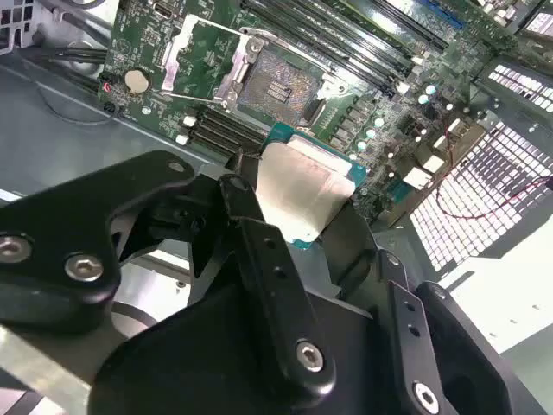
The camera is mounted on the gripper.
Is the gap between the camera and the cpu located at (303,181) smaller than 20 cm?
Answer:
Yes
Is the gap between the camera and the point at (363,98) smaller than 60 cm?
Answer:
Yes
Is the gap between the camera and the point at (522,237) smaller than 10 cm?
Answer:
No
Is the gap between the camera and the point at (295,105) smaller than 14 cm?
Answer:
No
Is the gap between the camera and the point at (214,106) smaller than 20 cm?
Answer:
No
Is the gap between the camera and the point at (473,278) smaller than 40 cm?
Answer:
Yes
